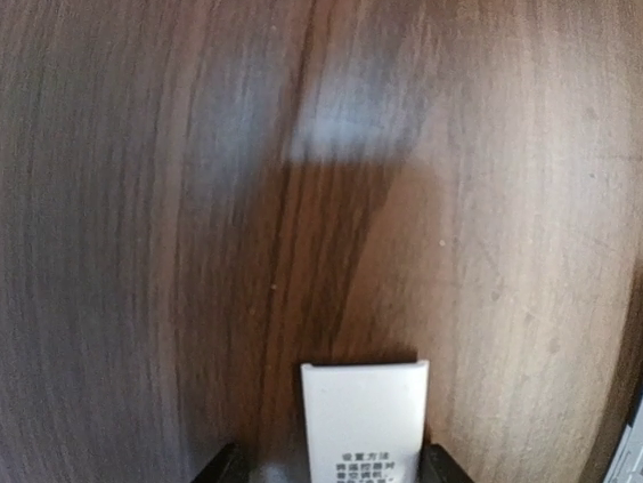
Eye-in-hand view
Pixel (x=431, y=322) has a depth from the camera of 3.3 in.
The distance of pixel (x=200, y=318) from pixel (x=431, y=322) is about 2.1 in.
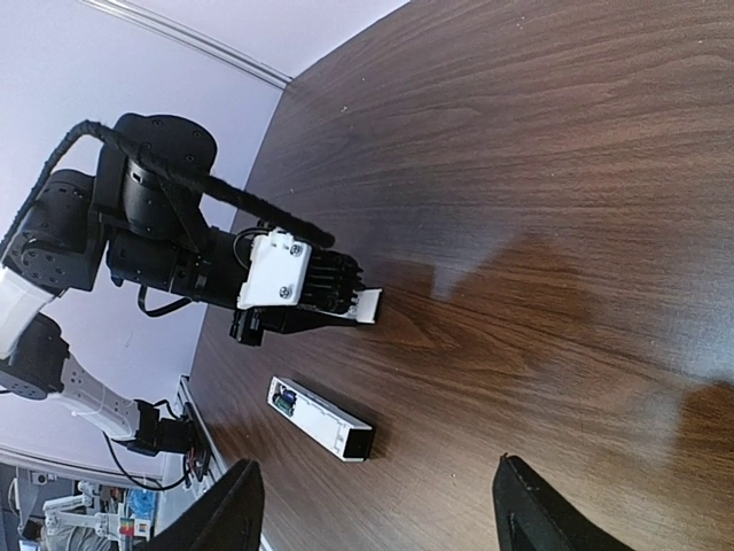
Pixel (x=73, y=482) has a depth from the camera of 38.5 in.
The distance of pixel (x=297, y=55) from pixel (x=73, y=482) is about 61.2 in.
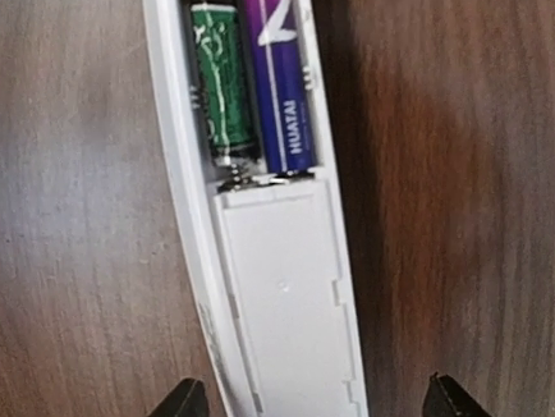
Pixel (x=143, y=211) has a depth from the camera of 4.5 in.
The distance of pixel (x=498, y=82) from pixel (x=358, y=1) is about 1.7 in.
